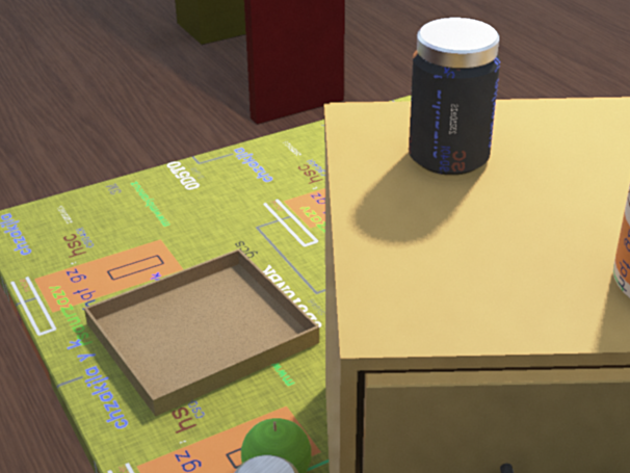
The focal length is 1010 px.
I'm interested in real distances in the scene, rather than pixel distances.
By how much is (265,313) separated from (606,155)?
1.577 ft

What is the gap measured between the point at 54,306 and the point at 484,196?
61.0 centimetres

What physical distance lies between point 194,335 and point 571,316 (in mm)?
571

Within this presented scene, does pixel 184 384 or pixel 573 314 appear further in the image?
pixel 184 384

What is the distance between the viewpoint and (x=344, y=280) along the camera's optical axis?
663 millimetres

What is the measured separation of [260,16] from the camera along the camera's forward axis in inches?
101.37

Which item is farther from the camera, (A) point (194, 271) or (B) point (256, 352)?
(A) point (194, 271)

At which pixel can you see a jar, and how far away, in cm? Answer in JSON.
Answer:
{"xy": [453, 96], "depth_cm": 72.4}

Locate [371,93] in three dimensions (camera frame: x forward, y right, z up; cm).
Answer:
(289.5, 16.2, 41.1)

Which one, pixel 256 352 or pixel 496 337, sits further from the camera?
pixel 256 352

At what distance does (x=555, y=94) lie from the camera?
287.9 cm

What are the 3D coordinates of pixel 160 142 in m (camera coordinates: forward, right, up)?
(2.674, -0.409, 0.248)

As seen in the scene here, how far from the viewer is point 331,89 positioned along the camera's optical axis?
2.809m

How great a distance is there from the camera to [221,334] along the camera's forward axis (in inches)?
44.07

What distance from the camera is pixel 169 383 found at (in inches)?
41.60

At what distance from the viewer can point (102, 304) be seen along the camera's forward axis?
1.136m

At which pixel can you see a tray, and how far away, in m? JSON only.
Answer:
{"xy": [200, 330], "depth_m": 1.125}

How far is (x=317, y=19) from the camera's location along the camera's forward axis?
2.667 meters

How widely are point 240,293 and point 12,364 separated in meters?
0.961
